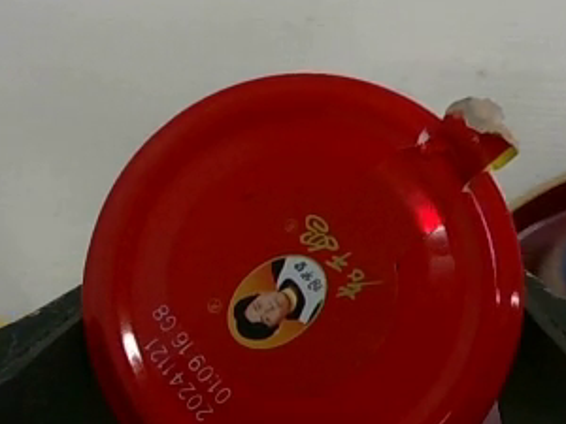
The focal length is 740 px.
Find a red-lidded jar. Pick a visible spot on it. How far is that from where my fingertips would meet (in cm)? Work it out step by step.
Where the fingertips would meet: at (317, 279), depth ≈ 14.9 cm
Red-lidded jar: at (302, 285), depth ≈ 10.8 cm
Forward = object depth - fingertip depth = 10.8 - 14.9 = -4.1 cm
Right of the fingertips ≈ -0.1 cm
Down from the fingertips ≈ -0.4 cm
Straight-line distance = √(forward² + right² + down²) = √((-4.1)² + (-0.1)² + (-0.4)²) = 4.1 cm
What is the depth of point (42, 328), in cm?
10.2
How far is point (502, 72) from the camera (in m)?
0.373
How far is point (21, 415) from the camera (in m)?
0.073
